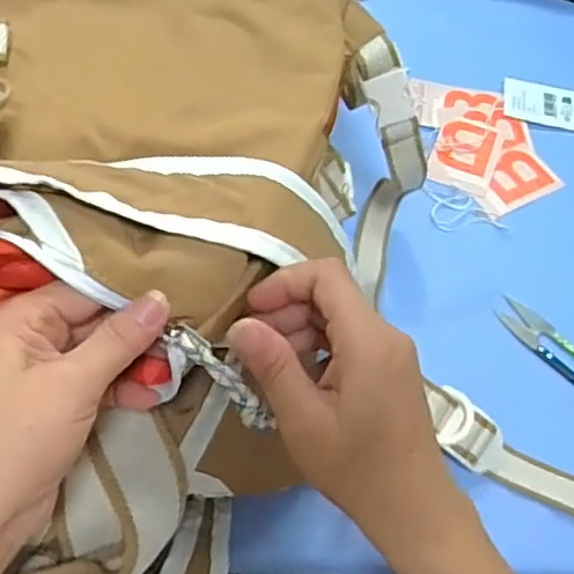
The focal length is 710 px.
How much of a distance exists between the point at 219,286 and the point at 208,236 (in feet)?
0.08

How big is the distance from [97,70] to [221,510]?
258mm

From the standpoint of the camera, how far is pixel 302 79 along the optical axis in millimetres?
400

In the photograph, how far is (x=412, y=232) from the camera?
553 mm

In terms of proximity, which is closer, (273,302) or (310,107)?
(273,302)

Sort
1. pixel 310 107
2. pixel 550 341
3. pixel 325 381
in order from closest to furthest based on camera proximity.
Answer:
pixel 325 381 → pixel 310 107 → pixel 550 341

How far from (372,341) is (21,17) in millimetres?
285

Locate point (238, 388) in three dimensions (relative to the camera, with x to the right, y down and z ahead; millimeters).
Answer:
(-20, 42, 299)

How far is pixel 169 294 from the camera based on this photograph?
0.979 ft

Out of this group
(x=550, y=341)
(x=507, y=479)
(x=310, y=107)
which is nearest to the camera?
(x=310, y=107)

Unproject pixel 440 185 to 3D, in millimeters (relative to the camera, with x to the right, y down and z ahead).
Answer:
(127, -84, 582)

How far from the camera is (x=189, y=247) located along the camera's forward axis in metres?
0.30

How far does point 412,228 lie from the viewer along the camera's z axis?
0.55 meters

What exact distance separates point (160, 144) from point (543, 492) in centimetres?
30.8

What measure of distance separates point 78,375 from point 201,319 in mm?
62

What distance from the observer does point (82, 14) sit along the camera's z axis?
1.347 ft

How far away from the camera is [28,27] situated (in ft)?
1.33

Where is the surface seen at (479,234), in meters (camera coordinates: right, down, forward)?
(0.153, -0.042, 0.560)

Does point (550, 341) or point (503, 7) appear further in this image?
point (503, 7)

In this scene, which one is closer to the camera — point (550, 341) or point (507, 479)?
point (507, 479)

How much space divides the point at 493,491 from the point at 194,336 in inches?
9.57

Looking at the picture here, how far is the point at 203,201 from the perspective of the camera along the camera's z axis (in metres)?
0.31

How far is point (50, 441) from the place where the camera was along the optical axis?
0.844ft
